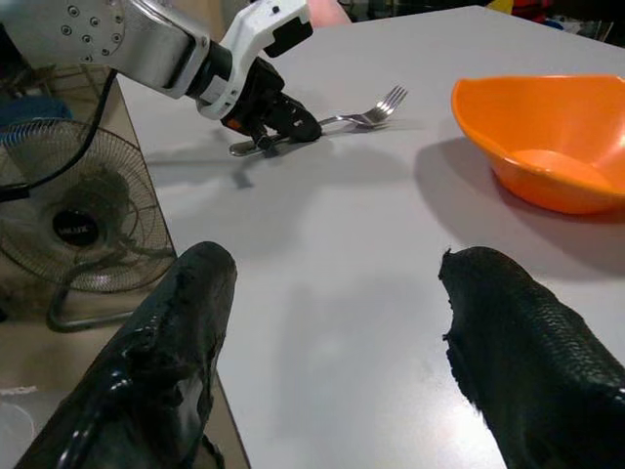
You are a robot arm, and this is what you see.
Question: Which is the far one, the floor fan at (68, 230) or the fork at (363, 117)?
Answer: the floor fan

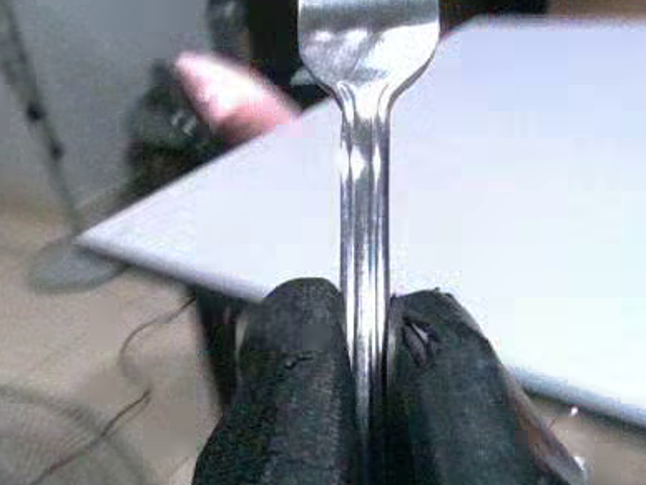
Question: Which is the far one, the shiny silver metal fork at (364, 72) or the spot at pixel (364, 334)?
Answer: the shiny silver metal fork at (364, 72)

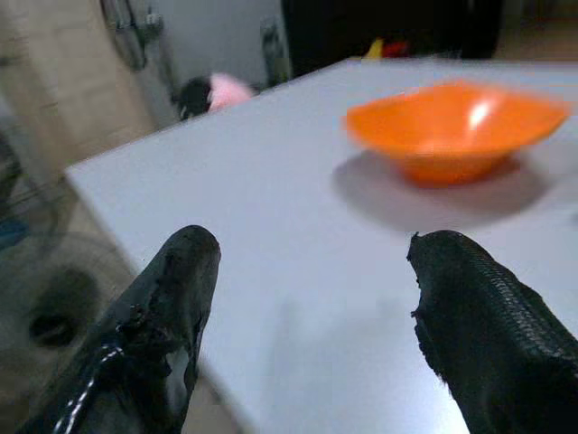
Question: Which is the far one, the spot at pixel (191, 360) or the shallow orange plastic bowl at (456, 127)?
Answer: the shallow orange plastic bowl at (456, 127)

